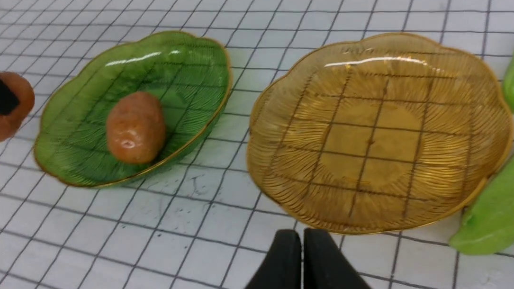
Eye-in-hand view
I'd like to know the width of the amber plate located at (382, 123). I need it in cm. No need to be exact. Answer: 24 cm.
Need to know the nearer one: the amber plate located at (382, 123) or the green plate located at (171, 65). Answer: The amber plate.
